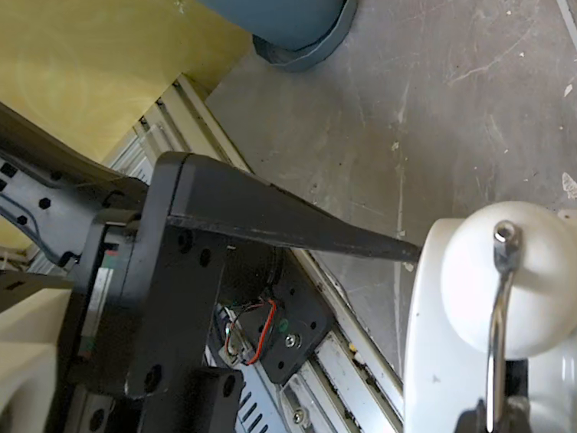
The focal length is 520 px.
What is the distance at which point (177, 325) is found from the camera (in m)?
0.183

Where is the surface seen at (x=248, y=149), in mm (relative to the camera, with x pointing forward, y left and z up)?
(613, 38, 70)

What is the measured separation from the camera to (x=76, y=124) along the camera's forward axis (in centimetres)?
73.8

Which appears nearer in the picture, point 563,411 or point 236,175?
point 563,411

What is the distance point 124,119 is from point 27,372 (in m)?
0.674

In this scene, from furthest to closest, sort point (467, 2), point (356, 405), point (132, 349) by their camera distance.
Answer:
1. point (467, 2)
2. point (356, 405)
3. point (132, 349)

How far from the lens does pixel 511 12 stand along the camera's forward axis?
17.22 inches

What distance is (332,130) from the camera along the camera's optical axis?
1.770ft

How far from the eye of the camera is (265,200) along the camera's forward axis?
0.589 feet

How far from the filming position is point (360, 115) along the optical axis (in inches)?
20.54

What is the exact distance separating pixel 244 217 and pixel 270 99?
18.06 inches

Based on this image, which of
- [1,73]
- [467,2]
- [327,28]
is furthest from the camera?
[1,73]

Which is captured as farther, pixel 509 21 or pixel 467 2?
pixel 467 2

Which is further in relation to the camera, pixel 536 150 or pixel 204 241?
pixel 536 150

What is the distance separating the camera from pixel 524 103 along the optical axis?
40.3 cm

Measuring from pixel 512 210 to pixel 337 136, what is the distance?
0.427 meters

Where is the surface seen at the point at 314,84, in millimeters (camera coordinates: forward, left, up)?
(579, -28, 133)

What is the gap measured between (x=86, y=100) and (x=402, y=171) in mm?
424

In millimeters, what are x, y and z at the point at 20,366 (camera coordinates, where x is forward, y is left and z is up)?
(114, 42, -22)

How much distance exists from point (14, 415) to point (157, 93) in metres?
0.670

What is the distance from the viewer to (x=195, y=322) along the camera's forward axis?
7.44 inches

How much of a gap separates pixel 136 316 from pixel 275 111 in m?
0.455

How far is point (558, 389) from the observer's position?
11.0 cm
